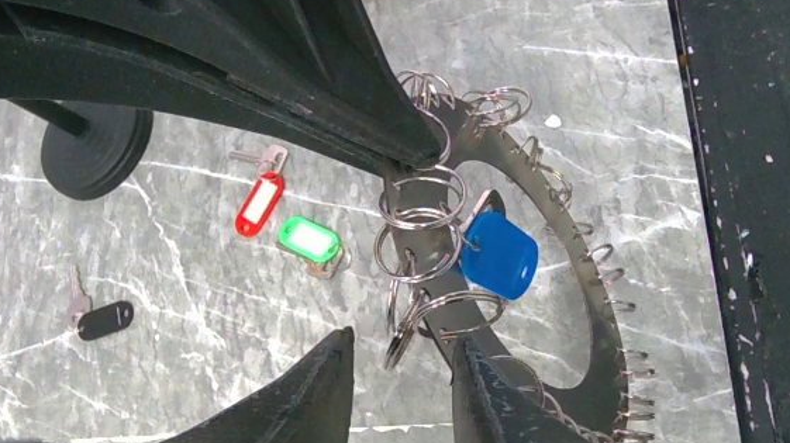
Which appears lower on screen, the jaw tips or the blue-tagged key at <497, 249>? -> In the photo, the jaw tips appear lower than the blue-tagged key at <497, 249>.
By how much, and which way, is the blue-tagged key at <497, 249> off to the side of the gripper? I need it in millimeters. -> Estimate: 27mm right.
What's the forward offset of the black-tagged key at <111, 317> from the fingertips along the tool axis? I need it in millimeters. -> It's 176mm.
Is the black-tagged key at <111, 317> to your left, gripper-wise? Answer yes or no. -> Yes
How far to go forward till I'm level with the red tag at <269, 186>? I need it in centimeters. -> Around 23.4cm forward.
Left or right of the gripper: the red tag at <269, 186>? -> The red tag at <269, 186>? left.
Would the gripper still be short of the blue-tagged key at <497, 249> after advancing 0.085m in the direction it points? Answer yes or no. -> No
